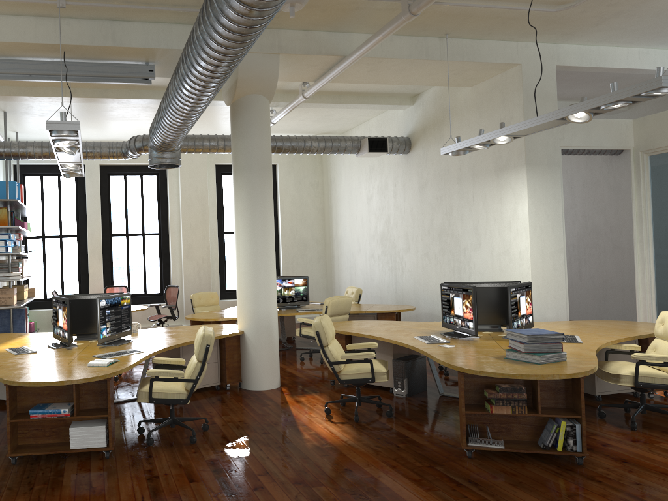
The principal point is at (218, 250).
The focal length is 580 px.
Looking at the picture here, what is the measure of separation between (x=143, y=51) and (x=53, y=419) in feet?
14.1

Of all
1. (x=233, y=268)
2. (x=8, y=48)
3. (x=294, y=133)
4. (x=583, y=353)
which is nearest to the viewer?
(x=583, y=353)

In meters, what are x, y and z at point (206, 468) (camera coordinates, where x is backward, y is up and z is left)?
(-4.59, -1.73, 0.10)

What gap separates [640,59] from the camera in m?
8.21

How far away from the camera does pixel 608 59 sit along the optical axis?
8092mm

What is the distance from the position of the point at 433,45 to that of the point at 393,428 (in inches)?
194

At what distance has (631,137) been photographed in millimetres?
8147

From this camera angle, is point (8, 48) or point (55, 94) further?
point (55, 94)

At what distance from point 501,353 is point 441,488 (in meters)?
1.57

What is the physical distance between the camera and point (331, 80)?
308 inches

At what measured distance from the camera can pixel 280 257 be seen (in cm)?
1438

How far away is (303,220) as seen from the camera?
14.4 meters

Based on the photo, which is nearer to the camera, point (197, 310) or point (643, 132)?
point (643, 132)

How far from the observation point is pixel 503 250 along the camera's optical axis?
8.26m

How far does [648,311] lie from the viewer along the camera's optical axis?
8049 mm

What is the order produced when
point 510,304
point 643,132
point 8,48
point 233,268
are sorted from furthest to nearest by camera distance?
point 233,268 → point 643,132 → point 8,48 → point 510,304

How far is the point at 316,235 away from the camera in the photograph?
1447cm

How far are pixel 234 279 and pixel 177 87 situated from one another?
1658 cm

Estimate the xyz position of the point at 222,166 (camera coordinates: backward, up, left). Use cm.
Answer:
(-1419, 206, -11)

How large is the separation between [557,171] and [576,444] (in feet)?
15.5

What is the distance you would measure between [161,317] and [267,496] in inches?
301

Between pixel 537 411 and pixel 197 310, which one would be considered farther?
pixel 197 310

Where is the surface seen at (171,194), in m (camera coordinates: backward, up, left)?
(-13.71, 1.34, 1.12)
